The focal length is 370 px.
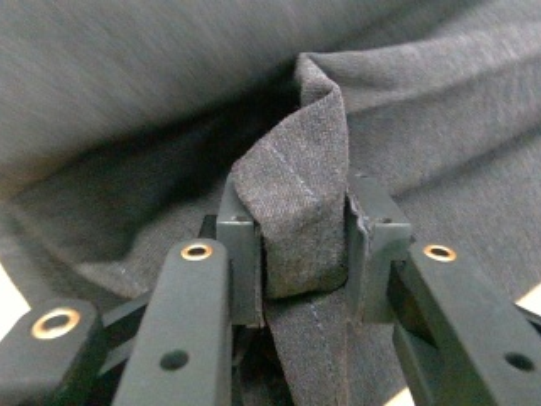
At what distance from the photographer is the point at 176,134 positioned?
12.5 centimetres

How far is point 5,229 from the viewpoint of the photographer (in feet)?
0.415

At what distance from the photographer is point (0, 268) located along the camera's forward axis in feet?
0.409

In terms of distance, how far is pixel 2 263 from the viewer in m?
0.124

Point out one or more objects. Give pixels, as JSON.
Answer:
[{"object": "grey cloth", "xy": [127, 85]}]
